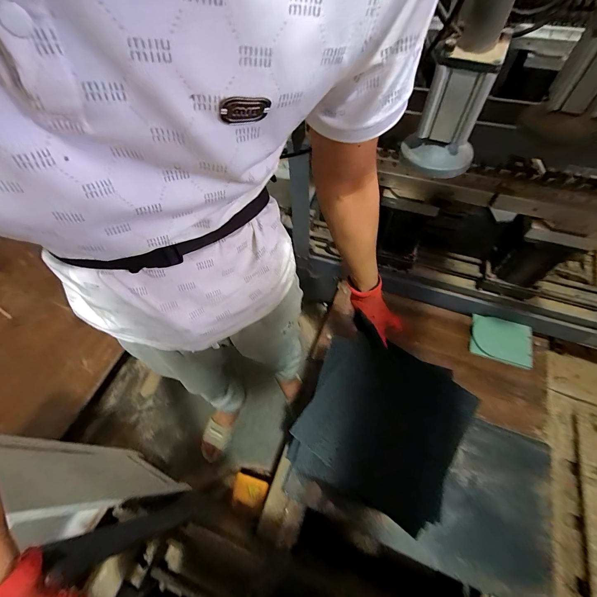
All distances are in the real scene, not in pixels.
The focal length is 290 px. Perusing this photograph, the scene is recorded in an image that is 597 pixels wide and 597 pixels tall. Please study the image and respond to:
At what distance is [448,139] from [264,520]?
935 millimetres

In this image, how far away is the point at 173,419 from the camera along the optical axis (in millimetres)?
1215

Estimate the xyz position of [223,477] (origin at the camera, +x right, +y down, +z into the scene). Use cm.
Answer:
(-27.1, 65.0, 107.0)

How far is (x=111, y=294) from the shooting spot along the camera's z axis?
33.3cm

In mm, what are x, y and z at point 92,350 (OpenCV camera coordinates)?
(-892, 224, 1275)

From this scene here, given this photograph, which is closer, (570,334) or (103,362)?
(570,334)

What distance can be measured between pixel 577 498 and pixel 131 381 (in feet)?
5.490

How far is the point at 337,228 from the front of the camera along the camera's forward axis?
456mm

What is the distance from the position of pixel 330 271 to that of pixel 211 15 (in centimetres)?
96.7

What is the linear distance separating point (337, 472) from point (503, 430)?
0.590 m

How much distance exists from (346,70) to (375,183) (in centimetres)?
21.6

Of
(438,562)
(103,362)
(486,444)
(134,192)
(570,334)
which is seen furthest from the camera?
(103,362)

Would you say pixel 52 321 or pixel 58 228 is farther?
pixel 52 321

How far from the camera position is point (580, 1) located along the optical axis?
0.565 metres

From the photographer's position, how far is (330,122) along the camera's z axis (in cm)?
27.0

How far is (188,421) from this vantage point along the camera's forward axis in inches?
48.01

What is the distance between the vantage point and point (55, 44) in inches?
5.25

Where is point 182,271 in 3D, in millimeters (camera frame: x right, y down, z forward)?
(-129, -30, 329)

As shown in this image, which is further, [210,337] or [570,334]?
[570,334]

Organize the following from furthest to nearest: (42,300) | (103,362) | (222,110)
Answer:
(42,300), (103,362), (222,110)

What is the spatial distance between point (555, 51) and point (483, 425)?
50.43 inches

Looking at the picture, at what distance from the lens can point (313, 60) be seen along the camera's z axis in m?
0.178

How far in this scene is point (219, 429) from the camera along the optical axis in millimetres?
1108
